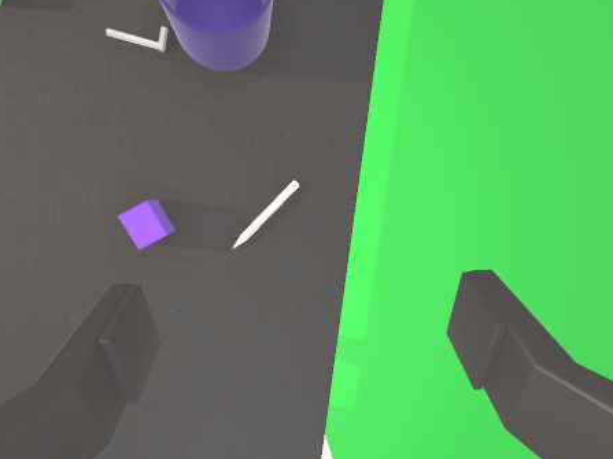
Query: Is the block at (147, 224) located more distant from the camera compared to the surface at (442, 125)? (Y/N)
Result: N.
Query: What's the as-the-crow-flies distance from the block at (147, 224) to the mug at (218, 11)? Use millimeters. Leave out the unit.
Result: 204
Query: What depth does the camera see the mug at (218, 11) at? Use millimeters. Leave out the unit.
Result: 326
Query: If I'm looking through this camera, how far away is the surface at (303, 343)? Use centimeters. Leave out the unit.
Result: 37.8
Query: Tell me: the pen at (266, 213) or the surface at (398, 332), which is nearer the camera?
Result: pen at (266, 213)
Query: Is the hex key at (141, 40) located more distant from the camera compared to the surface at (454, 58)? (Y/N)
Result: N.
